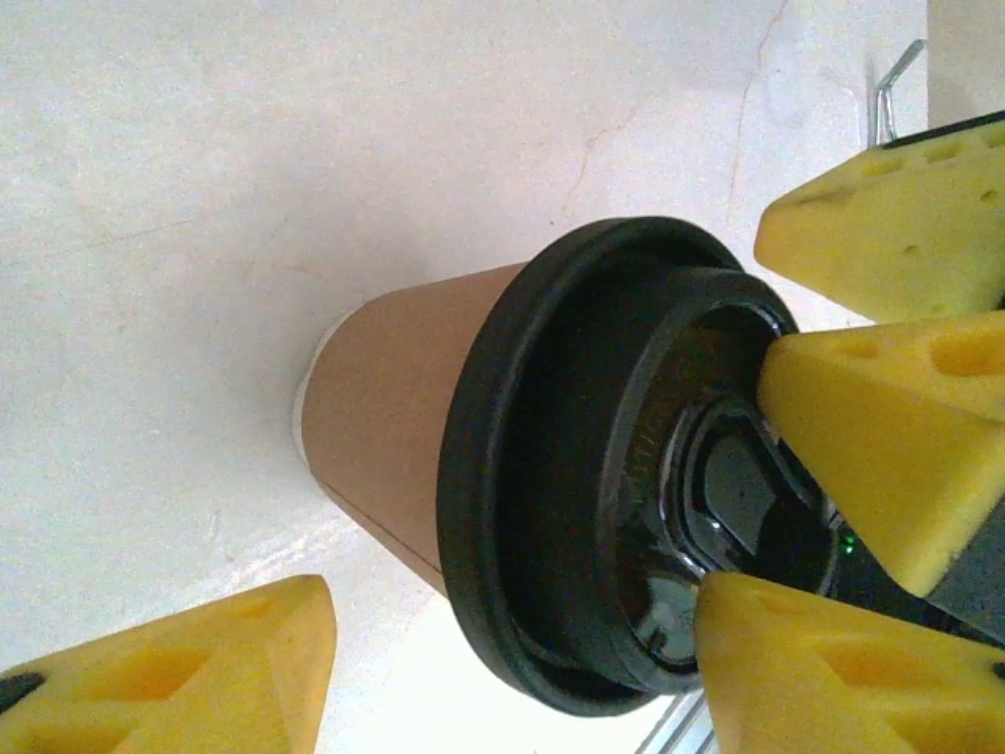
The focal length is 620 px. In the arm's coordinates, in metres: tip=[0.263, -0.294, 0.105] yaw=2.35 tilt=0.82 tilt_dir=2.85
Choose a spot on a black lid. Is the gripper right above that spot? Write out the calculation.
Black lid: at (583, 472)
Going straight down, the gripper lands at: (513, 605)
Gap right in the image ≈ -0.001 m
Gap up in the image ≈ 0.023 m
Image right, in the arm's axes = (cos(yaw), sin(yaw)) = (cos(2.35), sin(2.35)) = (-0.703, 0.711)
Image up, in the arm's axes = (-sin(yaw), cos(yaw)) = (-0.711, -0.703)
Move = gap right · image right + gap up · image up = -0.001 · (-0.703, 0.711) + 0.023 · (-0.711, -0.703) = (-0.016, -0.017) m
Target = tip + move = (0.263, -0.294) + (-0.016, -0.017) = (0.247, -0.311) m
Length of the move = √((-0.016)² + (-0.017)²) = 0.023 m
Lined up (within 0.02 m)? 0.023 ≥ 0.02, so no
